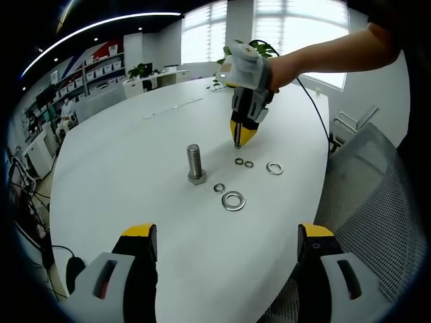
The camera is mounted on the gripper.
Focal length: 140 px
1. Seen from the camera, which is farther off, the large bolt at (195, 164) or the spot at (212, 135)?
the spot at (212, 135)
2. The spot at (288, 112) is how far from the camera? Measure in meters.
0.552 m
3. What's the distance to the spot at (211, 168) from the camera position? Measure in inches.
10.6 in
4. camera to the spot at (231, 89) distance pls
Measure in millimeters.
835 mm
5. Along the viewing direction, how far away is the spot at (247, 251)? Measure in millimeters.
156 mm
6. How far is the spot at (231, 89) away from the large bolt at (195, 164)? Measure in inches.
31.2 in
